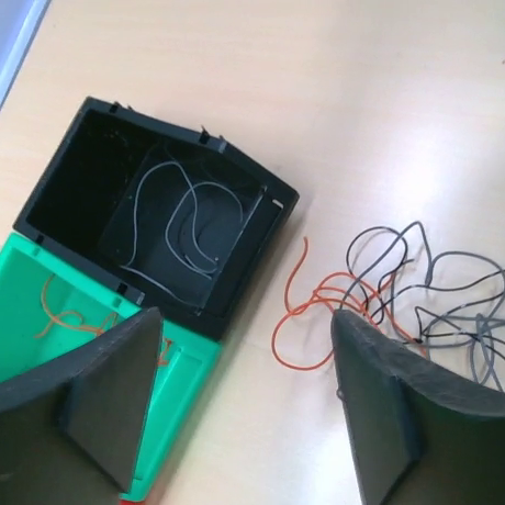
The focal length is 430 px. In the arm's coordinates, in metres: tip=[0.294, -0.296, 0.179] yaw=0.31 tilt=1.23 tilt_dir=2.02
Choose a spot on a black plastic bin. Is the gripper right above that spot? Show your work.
Black plastic bin: at (153, 205)
Spot straight below the gripper: (343, 360)
Gap right in the picture ≈ -0.157 m
Gap up in the picture ≈ 0.140 m
Picture right, in the arm's axes = (cos(yaw), sin(yaw)) = (cos(0.31), sin(0.31)) = (0.952, 0.305)
Picture up, in the arm's axes = (-sin(yaw), cos(yaw)) = (-0.305, 0.952)
Move = gap right × picture right + gap up × picture up = -0.157 × (0.952, 0.305) + 0.140 × (-0.305, 0.952) = (-0.192, 0.085) m
Target = tip + move = (0.294, -0.296) + (-0.192, 0.085) = (0.102, -0.211) m
Distance to move = √((-0.192)² + 0.085²) = 0.210 m
Lined up (within 0.02 m)? 0.210 ≥ 0.02, so no
